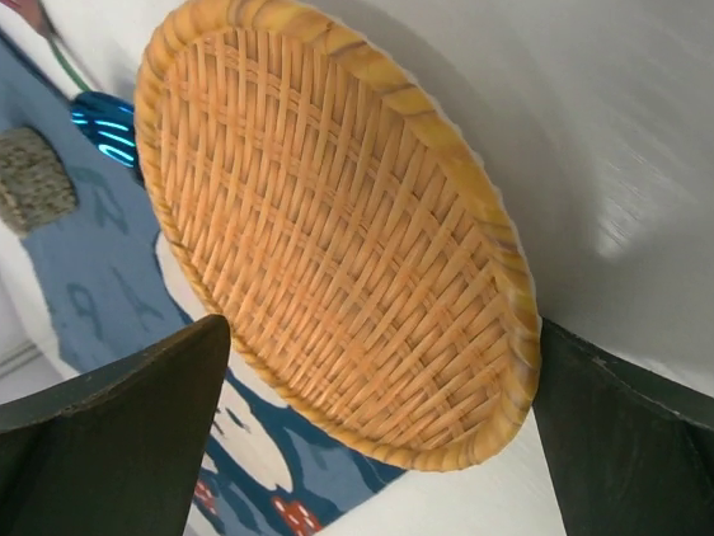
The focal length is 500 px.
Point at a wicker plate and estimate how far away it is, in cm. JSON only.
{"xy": [332, 219], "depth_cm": 16.0}
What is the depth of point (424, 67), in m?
0.129
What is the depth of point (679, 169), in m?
0.103
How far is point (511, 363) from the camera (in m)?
0.129
